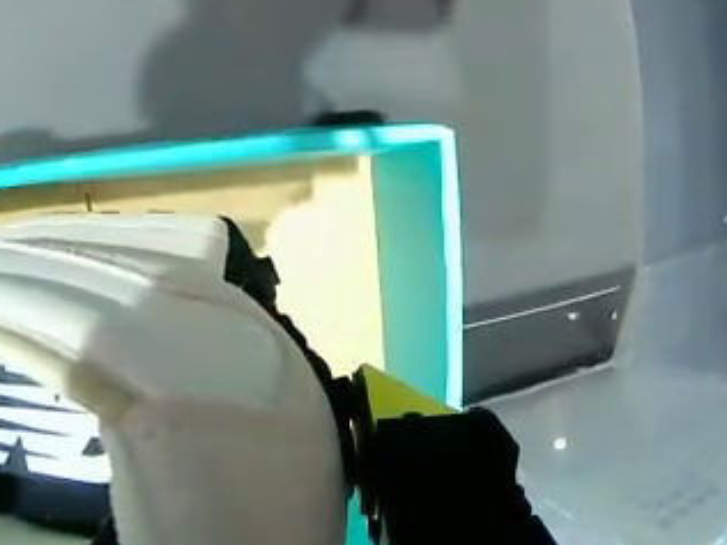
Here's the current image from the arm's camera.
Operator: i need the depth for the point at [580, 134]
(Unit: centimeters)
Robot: 40 cm, roughly.
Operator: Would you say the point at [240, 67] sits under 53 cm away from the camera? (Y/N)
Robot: Y.
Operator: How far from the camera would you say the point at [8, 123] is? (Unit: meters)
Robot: I'd estimate 0.29 m.
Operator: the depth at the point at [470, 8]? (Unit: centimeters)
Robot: 34 cm, roughly.
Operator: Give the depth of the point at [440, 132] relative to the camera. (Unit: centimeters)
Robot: It's roughly 22 cm from the lens.
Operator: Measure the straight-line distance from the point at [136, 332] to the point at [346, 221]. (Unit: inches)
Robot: It's about 12 in.
